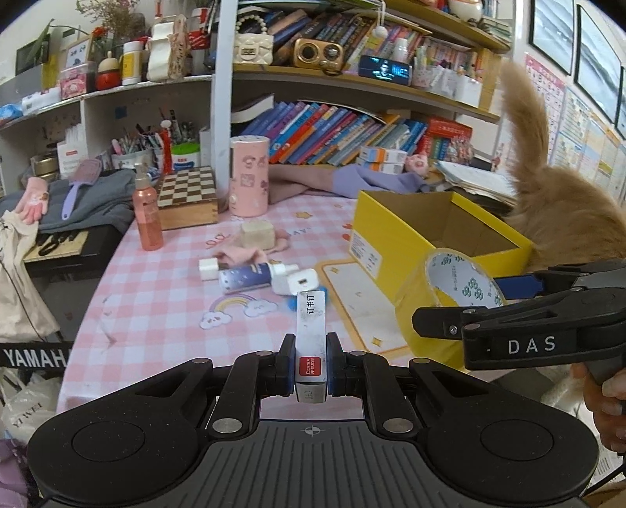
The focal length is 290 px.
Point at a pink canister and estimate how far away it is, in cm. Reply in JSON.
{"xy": [249, 150], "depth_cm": 52.1}
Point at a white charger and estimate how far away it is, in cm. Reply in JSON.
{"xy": [288, 284], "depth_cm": 39.3}
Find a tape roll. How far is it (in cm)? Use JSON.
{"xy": [444, 279], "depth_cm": 22.4}
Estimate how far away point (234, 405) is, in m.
0.07
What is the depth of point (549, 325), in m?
0.08
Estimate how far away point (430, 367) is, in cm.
8.8
